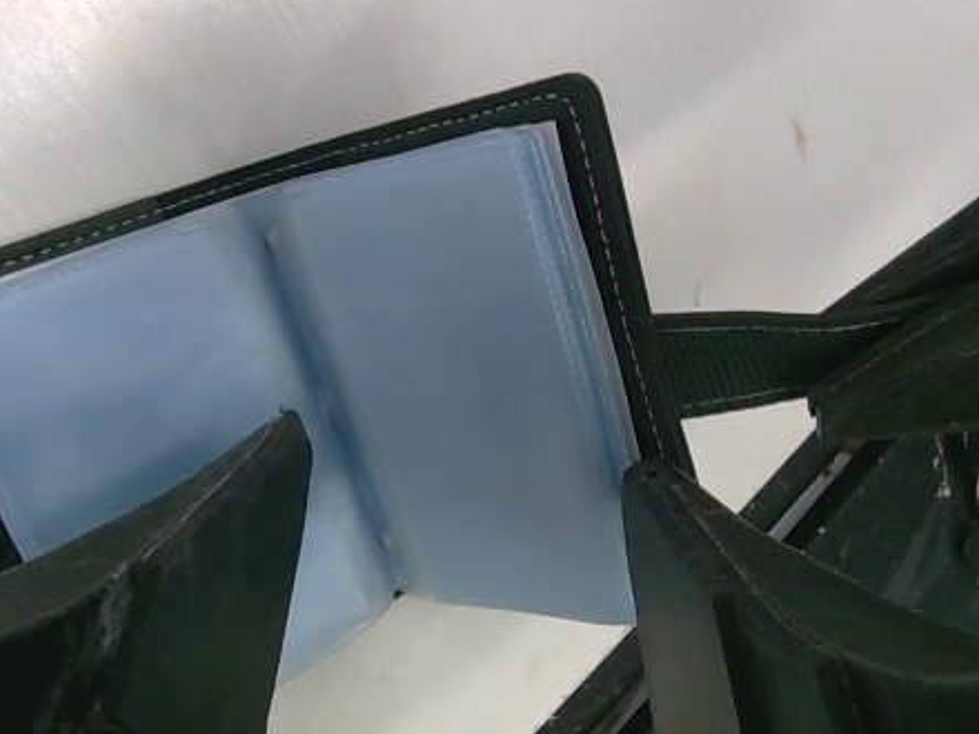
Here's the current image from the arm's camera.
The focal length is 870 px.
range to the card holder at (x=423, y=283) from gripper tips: 3.5 cm
